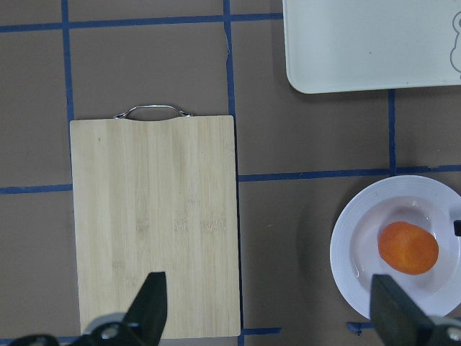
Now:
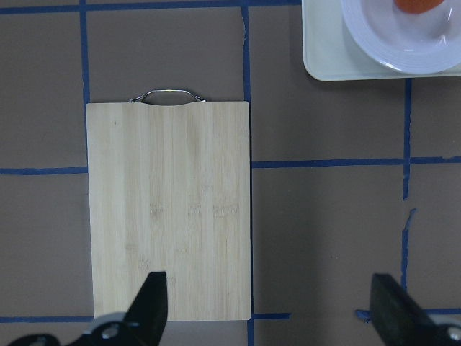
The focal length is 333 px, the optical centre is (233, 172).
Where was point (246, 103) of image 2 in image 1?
[231, 117]
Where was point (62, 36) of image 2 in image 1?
[45, 54]
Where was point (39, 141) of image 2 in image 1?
[23, 159]
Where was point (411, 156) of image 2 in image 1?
[397, 166]
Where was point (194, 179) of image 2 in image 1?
[180, 195]
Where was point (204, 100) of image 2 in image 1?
[188, 115]
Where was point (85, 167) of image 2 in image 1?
[70, 185]
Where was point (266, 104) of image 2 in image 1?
[250, 117]
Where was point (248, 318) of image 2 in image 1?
[238, 333]
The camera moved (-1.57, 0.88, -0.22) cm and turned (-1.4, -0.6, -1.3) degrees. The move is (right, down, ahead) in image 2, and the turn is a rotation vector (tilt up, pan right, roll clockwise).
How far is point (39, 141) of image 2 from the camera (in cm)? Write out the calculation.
Match in image 1: (23, 159)
Lens distortion: small
Without the rotation = (23, 159) rotated by (1.4, 0.6, 1.3) degrees = (28, 146)
Disparity in x = 28 - 39 = -11 px
Pixels from centre = 28 - 233 = -205 px
Depth = (focal length * move right - pixels from centre * move ahead) / disparity = (333 * (-1.57) - (-205) * (-0.22)) / (-11) = (-522.81 - 45.1) / (-11) = -567.91 / (-11) = 51.6 cm
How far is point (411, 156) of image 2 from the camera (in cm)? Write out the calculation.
Match in image 1: (397, 166)
Lens distortion: small
Without the rotation = (397, 166) rotated by (1.4, 0.6, 1.3) degrees = (402, 162)
Disparity in x = 402 - 411 = -9 px, too small to triangulate
Estimated depth ≈ 50.2 cm
